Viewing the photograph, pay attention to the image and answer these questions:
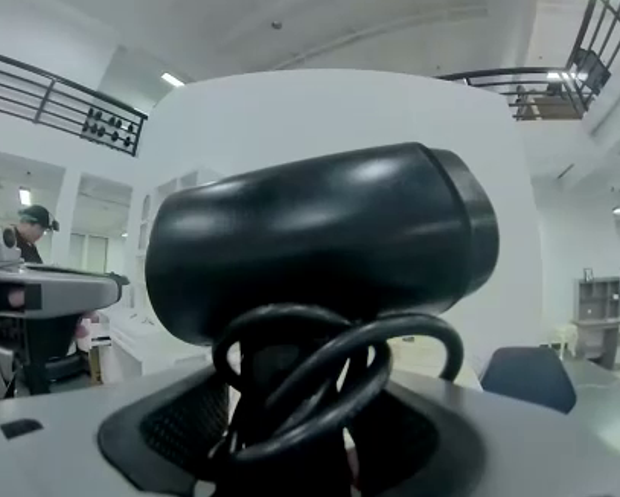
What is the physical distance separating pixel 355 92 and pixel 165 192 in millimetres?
1545

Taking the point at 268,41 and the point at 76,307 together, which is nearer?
the point at 76,307

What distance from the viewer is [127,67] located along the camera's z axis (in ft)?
8.667

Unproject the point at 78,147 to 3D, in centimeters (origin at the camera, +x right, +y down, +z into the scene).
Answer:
(-282.5, -130.8, 190.9)

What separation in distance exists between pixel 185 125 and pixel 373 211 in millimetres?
2611

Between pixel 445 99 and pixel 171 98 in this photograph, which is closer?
pixel 445 99

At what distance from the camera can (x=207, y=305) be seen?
8.3 centimetres

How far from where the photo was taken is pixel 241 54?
336.8 centimetres

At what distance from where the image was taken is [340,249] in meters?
0.081

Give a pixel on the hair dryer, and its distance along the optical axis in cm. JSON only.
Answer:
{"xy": [319, 243], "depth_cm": 8.0}

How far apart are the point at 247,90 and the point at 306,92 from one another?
0.605 m

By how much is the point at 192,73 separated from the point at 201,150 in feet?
10.920

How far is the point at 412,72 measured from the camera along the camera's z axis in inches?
142.56

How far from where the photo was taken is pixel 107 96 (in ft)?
7.625

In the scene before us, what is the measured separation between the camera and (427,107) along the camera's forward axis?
0.994 m

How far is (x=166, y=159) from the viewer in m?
2.095

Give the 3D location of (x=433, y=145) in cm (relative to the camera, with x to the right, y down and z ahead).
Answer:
(57.4, -47.1, 96.8)

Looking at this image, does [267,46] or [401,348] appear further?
[267,46]
